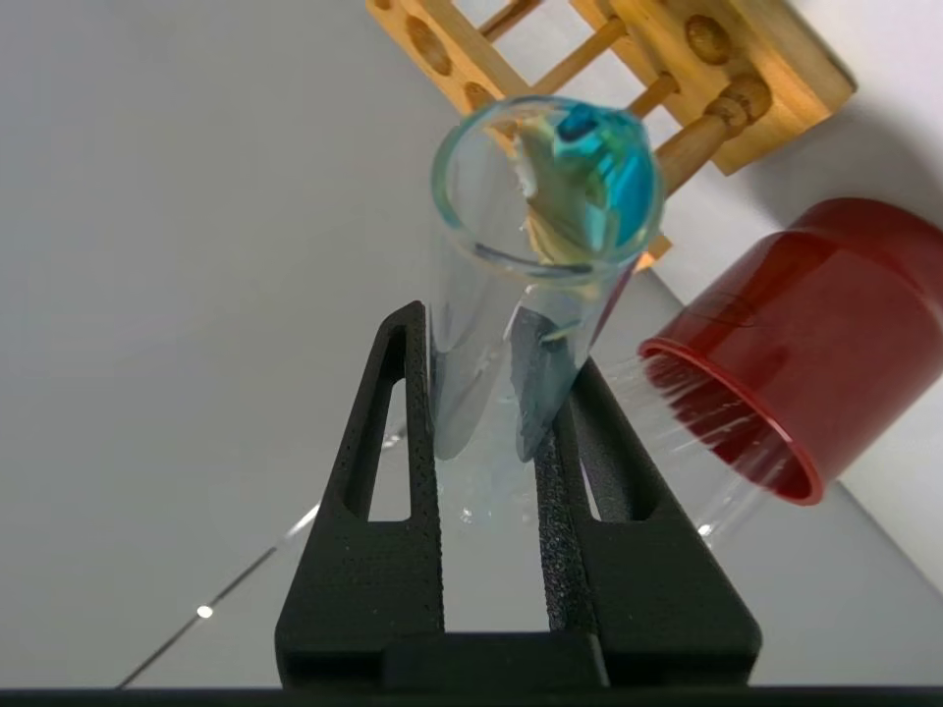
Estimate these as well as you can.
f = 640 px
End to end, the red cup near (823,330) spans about 0.11 m.
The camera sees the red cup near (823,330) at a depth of 0.21 m.
